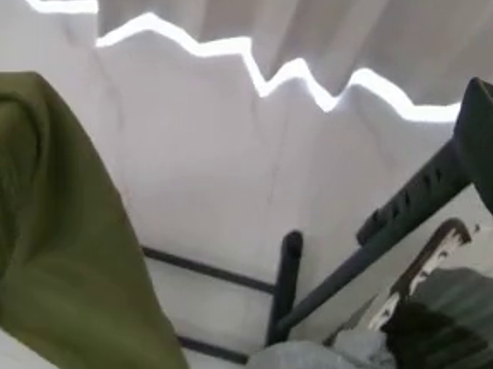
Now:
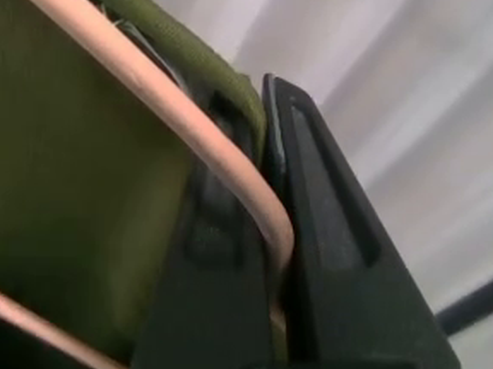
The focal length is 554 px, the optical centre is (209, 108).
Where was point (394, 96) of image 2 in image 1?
out of view
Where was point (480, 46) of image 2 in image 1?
out of view
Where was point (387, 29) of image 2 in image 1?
out of view
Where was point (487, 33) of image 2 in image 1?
out of view
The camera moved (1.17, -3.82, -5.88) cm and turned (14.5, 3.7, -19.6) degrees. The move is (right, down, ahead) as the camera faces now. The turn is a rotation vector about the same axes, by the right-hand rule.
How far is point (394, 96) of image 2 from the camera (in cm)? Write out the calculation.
Match in image 1: out of view, so can't triangulate
Depth ≈ 103.2 cm
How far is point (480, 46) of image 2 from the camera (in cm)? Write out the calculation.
Match in image 1: out of view, so can't triangulate
Depth ≈ 91.7 cm
